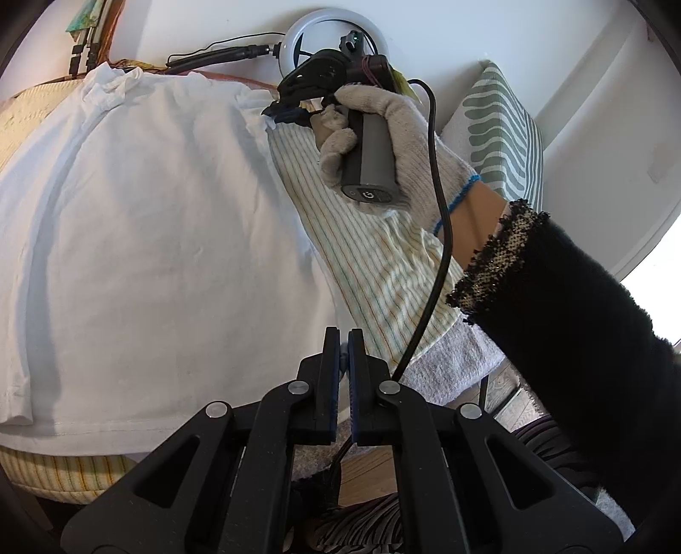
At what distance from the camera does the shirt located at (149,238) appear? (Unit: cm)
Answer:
13.5
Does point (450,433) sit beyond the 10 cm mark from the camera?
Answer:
No
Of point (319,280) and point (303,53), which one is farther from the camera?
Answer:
point (303,53)
